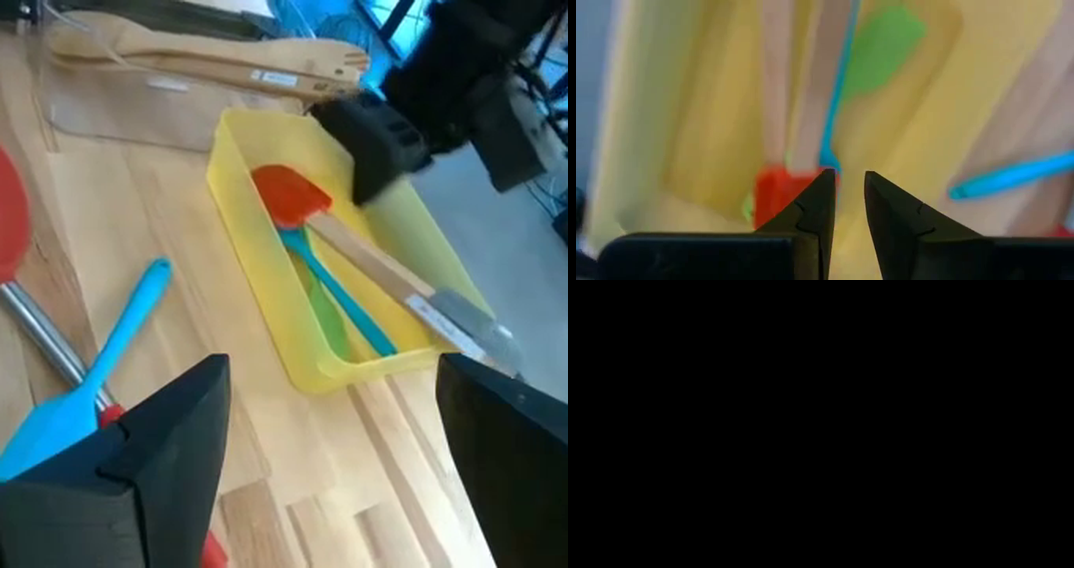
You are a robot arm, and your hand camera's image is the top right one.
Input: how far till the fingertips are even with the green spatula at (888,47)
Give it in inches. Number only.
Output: 3.8
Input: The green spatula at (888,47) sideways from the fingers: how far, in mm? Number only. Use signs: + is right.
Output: +34
